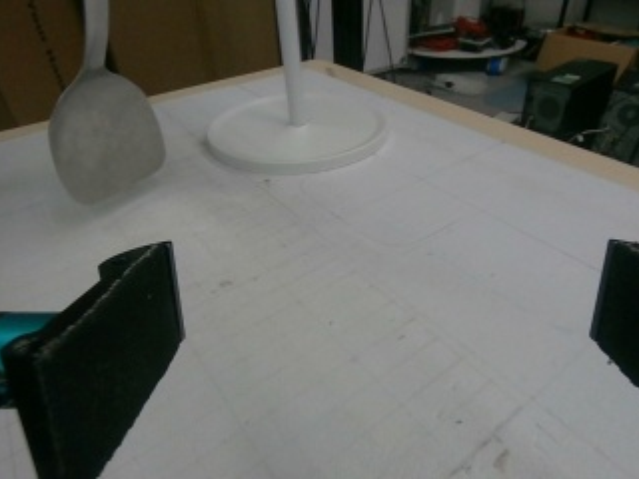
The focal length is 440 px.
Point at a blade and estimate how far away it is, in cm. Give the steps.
Pixel: (104, 124)
Endpoints: (50, 119), (135, 84)
Size in pixels = √((135 - 50)² + (119 - 84)²) = 92 px
Physical size ≈ 7.0 cm
Distance = focal length × physical size / size in pixels = 440 × 7.0 / 92 = 33.5 cm
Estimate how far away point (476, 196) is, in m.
0.38
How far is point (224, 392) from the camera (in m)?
0.23
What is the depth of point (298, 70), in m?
0.47
